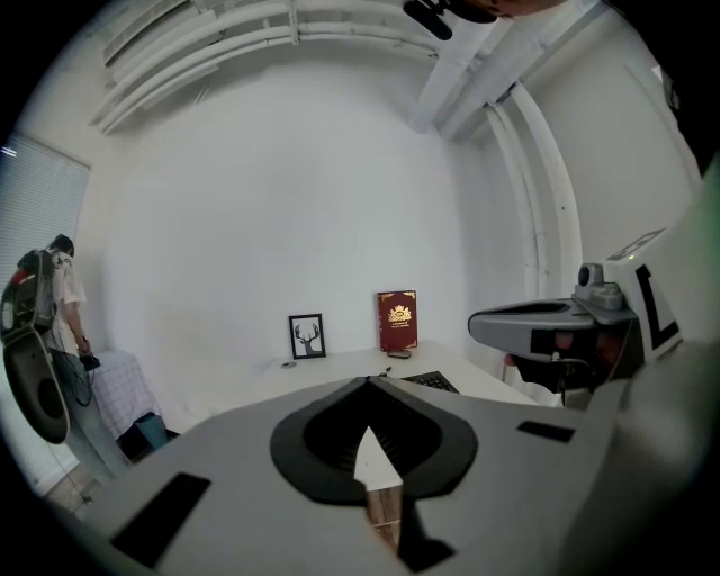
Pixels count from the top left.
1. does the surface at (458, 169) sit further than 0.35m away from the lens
Yes.
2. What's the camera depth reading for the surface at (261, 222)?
About 0.710m.
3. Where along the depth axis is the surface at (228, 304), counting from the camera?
About 0.706m.
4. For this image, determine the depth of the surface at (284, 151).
About 0.699m.
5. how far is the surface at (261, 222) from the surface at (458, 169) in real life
About 1.146m.
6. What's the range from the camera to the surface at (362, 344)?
About 0.796m.
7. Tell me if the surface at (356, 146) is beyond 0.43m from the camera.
Yes.
